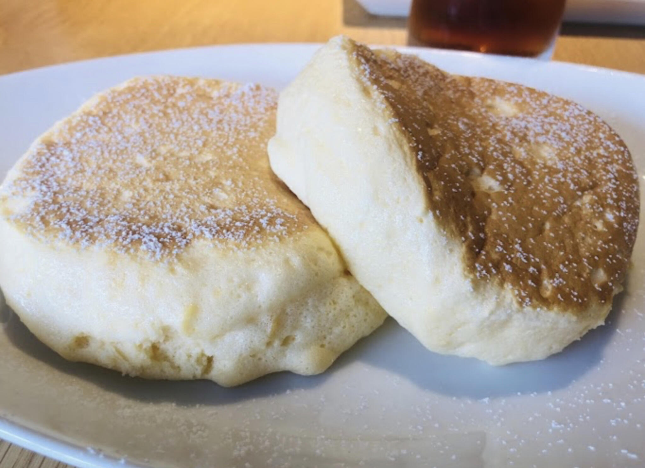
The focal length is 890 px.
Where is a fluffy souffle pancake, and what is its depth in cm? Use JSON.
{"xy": [462, 200], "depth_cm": 22.9}
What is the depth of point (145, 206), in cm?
23.9
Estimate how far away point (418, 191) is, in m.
0.22
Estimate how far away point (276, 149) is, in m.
0.25
